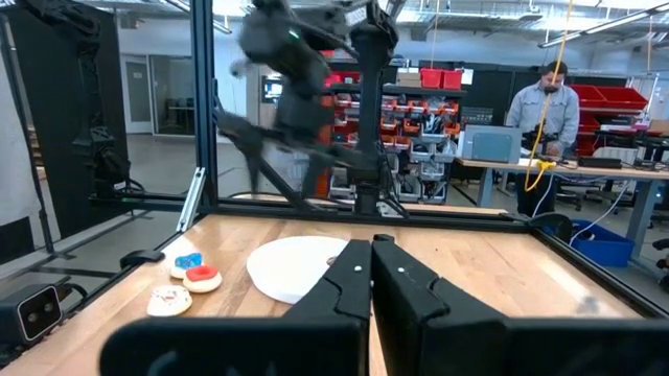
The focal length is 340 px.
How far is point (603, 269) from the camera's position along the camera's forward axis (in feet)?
1.758

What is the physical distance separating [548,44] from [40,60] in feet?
16.598

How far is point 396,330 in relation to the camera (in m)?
0.075

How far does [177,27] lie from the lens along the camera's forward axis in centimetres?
437.5

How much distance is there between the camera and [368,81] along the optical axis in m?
0.673

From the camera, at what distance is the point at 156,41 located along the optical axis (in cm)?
437.6

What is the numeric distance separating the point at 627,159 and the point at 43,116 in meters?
3.811

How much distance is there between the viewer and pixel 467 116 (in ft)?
11.543

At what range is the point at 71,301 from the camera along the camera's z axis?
0.426 m

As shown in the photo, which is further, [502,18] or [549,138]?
[502,18]

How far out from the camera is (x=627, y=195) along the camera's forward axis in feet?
10.996

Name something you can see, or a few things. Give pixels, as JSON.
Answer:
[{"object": "table", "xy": [439, 267]}]

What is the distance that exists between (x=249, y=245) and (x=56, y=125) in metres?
2.272

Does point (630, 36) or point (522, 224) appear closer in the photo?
point (522, 224)

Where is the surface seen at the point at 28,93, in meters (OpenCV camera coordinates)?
(-1.809, -0.565, 1.975)

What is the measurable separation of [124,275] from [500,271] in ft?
1.874

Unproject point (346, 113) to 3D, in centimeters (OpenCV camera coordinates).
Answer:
(7.0, -48.8, 218.0)

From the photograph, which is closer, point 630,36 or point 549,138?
point 549,138
